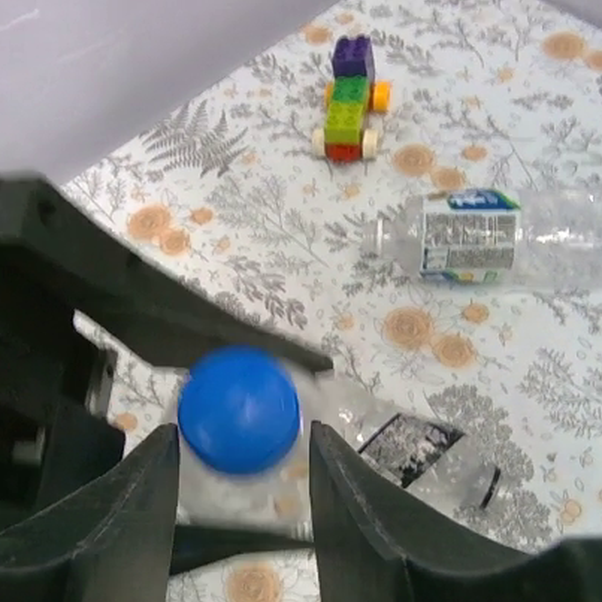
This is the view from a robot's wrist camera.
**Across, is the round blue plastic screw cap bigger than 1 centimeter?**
Yes

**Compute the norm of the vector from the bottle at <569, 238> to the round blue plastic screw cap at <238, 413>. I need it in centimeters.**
39 centimeters

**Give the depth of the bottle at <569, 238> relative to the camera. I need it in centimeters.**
43 centimeters

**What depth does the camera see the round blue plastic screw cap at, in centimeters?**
14 centimeters

